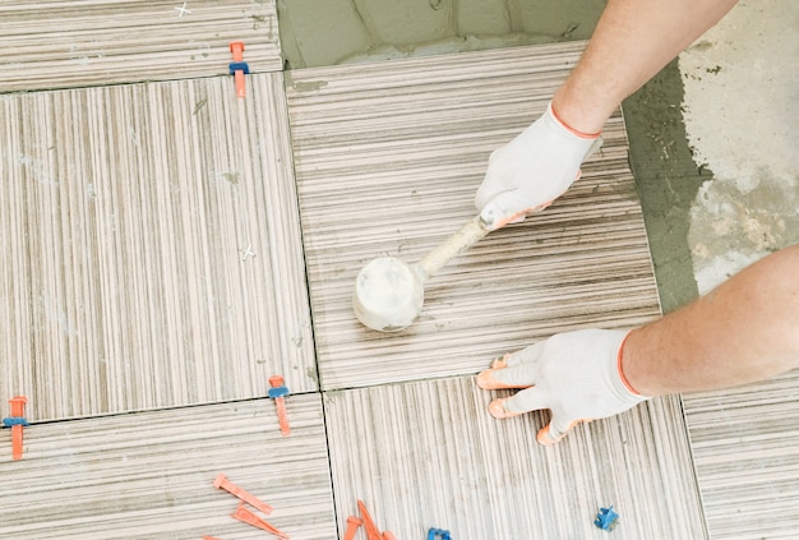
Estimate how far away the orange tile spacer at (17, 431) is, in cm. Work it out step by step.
Edges: (14, 396), (17, 459)
True span ≈ 10.4 cm
Span in pixels = √((17 − 14)² + (459 − 396)²) = 63 px
Focal length ≈ 720 px
Distance from the camera = focal length × true span / span in pixels = 720 × 10.4 / 63 = 118.9 cm
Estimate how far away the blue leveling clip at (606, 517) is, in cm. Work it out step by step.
Edges: (611, 506), (602, 530)
True span ≈ 4.2 cm
Span in pixels = √((611 − 602)² + (530 − 506)²) = 26 px
Distance from the camera = focal length × true span / span in pixels = 720 × 4.2 / 26 = 116.3 cm
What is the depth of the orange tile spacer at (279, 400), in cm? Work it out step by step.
Edges: (280, 375), (282, 434)
True span ≈ 10.0 cm
Span in pixels = √((282 − 280)² + (434 − 375)²) = 59 px
Distance from the camera = focal length × true span / span in pixels = 720 × 10.0 / 59 = 122.0 cm
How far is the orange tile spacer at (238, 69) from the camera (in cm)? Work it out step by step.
Edges: (238, 41), (238, 98)
True span ≈ 10.6 cm
Span in pixels = 98 − 41 = 57 px
Distance from the camera = focal length × true span / span in pixels = 720 × 10.6 / 57 = 133.9 cm
